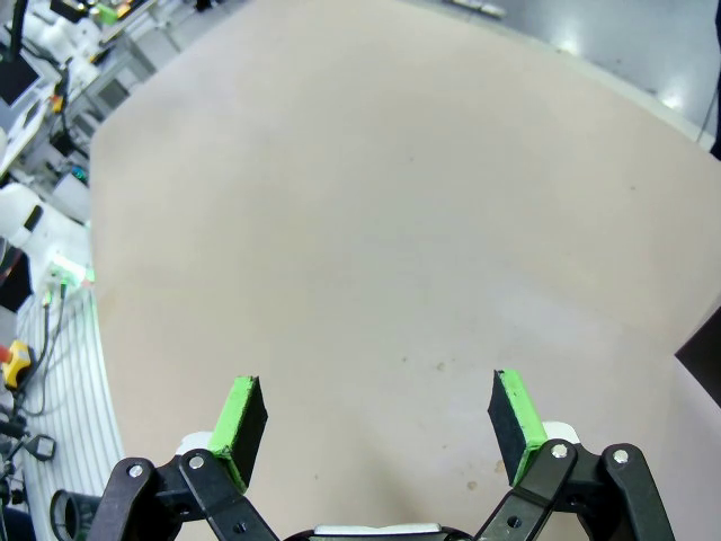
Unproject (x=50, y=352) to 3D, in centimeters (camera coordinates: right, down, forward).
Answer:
(-65.9, 15.4, 68.7)

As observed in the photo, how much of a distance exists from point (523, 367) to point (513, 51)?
1.165 feet

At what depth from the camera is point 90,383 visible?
1.980ft

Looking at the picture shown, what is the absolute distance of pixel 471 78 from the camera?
15.54 inches

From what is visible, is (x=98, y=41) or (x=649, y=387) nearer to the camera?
(x=649, y=387)

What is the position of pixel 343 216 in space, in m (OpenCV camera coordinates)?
(-0.016, -0.056, 0.365)

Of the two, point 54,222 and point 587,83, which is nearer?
point 587,83

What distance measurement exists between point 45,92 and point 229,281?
283.9 centimetres

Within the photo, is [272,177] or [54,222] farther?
[54,222]

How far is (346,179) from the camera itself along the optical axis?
0.385 metres

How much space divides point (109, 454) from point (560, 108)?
2.452 feet

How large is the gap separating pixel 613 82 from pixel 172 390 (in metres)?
1.909

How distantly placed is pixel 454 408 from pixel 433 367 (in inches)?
1.28

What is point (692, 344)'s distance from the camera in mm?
187

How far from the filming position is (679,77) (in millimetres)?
1287

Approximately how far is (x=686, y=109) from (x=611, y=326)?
169.8 cm

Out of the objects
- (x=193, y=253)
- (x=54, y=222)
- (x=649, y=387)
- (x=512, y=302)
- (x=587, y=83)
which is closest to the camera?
(x=649, y=387)

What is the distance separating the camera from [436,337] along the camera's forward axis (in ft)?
0.930

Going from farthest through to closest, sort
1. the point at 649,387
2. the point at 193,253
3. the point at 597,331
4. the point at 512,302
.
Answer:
the point at 193,253, the point at 512,302, the point at 597,331, the point at 649,387

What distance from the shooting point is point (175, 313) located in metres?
0.388

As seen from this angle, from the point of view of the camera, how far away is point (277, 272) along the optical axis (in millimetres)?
363

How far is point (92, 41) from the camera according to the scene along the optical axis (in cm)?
201.9

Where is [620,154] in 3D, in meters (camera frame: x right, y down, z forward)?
(0.222, -0.106, 0.292)
